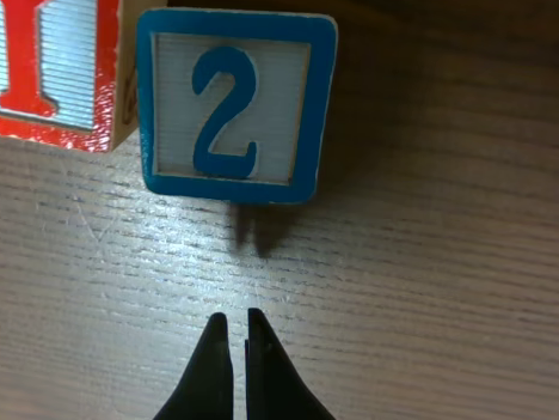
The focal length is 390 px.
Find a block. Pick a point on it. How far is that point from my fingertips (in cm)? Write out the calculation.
Where the fingertips would meet: pixel (226, 345), depth: about 9.5 cm
Block: pixel (237, 66), depth: about 5.9 cm
Forward = object depth - fingertip depth = 5.9 - 9.5 = -3.6 cm
Right of the fingertips: about 0.2 cm
Down from the fingertips: about -5.6 cm
Straight-line distance = sqrt(forward^2 + right^2 + down^2) = sqrt((-3.6)^2 + 0.2^2 + (-5.6)^2) = 6.7 cm
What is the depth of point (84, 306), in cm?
12.2
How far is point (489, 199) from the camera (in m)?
0.10
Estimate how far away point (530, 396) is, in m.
0.12
